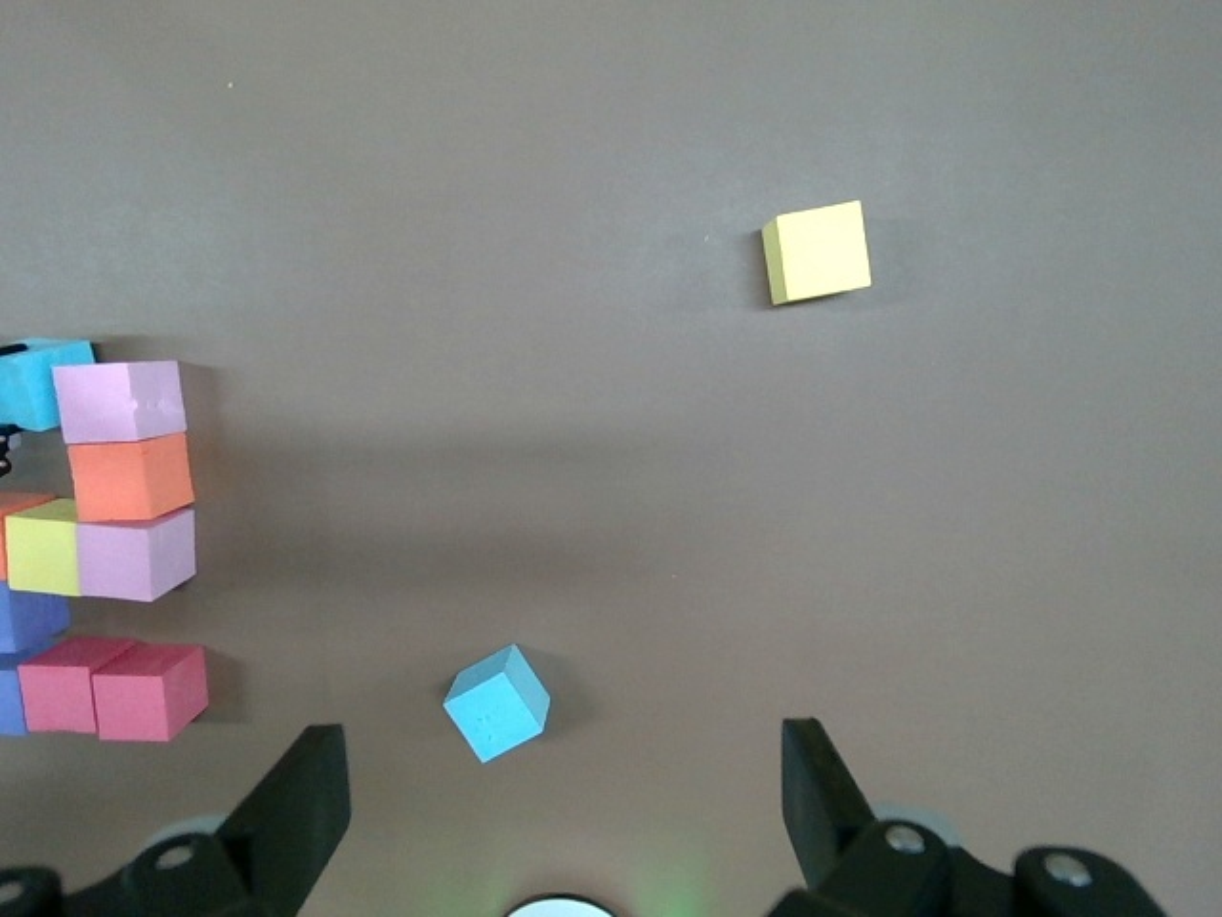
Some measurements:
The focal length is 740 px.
Question: Which piece, right or left, would the orange block at pixel 128,482 land in if the picture were sliced top to bottom at a point between the orange block at pixel 128,482 and the light blue block at pixel 499,702?
Answer: left

Question: If the yellow cube at pixel 816,256 and the light blue block at pixel 499,702 swapped places, which way would the light blue block at pixel 499,702 have to move across the image, right or left?
Answer: right

Question: After rotating the image 360 degrees, is the yellow cube at pixel 816,256 on the right or left of the pink block at pixel 149,692?
Answer: right

Question: If you counted objects on each side of the photo's vertical midline, which side's count, right or left, would leave out the orange block at pixel 128,482?
Answer: right

